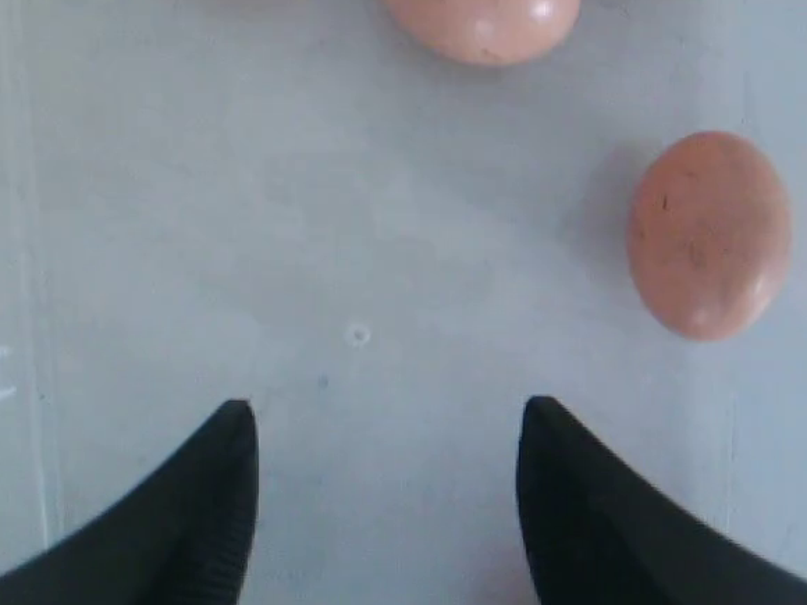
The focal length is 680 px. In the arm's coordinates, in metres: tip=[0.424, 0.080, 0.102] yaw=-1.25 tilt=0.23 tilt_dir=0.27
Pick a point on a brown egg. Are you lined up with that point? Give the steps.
Brown egg: at (708, 231)
Going straight down, the gripper lands at: (382, 320)
Error right in the image ≈ 0.085 m
Error up in the image ≈ 0.035 m
Image right, in the arm's axes = (cos(yaw), sin(yaw)) = (cos(-1.25), sin(-1.25)) = (0.315, -0.949)
Image up, in the arm's axes = (-sin(yaw), cos(yaw)) = (0.949, 0.315)
Move = error right × image right + error up × image up = 0.085 × (0.315, -0.949) + 0.035 × (0.949, 0.315) = (0.060, -0.070) m
New position = tip + move = (0.424, 0.080) + (0.060, -0.070) = (0.484, 0.010) m
Length of the move = √(0.060² + (-0.070)²) = 0.092 m
Lined up (within 0.02 m)? 0.092 ≥ 0.02, so no
